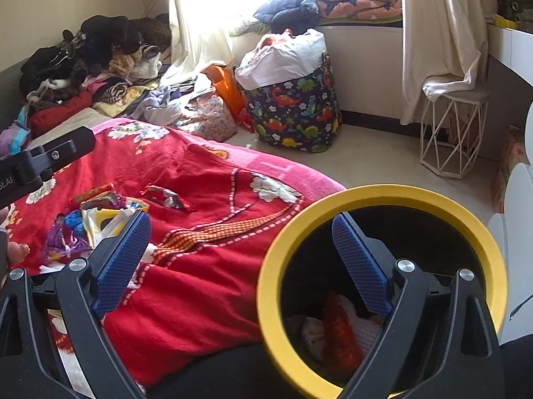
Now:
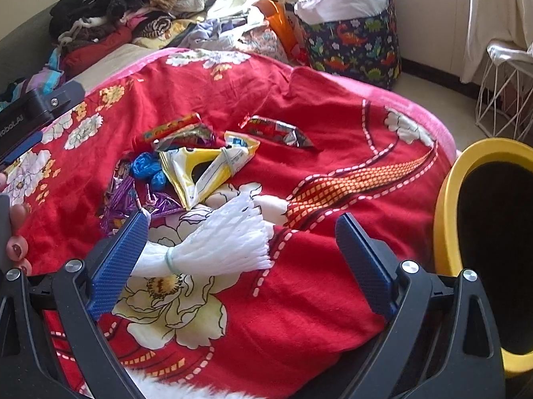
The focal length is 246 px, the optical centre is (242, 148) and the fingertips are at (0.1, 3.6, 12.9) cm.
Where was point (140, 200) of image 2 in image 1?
[65, 240]
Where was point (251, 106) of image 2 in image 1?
[153, 177]
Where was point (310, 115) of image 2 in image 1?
[191, 183]
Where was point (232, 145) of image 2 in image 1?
[128, 207]
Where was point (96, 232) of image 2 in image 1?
[41, 262]
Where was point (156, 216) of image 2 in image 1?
[74, 250]
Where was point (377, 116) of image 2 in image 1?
[244, 180]
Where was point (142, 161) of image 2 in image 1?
[73, 216]
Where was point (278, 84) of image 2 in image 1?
[176, 159]
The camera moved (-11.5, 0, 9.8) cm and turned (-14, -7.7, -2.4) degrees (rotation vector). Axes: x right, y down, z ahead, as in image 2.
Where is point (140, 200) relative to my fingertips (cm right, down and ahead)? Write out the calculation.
In image 1: (65, 240)
Lens distortion: too large to triangulate
Estimated depth ≈ 21.8 cm
Right of the camera ≈ -9.8 cm
Down from the camera ≈ 5.0 cm
From the fingertips = (right, down, depth) - fingertips = (-9.8, 5.0, 21.8) - (0.1, 3.6, 12.9) = (-9.9, 1.4, 8.9) cm
If I closed now, would that point be between the fingertips? no
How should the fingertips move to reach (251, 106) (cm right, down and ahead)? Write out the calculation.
In image 1: (153, 177)
Lens distortion: too large to triangulate
Estimated depth ≈ 34.3 cm
Right of the camera ≈ 1.3 cm
Down from the camera ≈ -6.0 cm
From the fingertips = (right, down, depth) - fingertips = (1.3, -6.0, 34.3) - (0.1, 3.6, 12.9) = (1.2, -9.6, 21.4) cm
If I closed now, would that point be between the fingertips? no
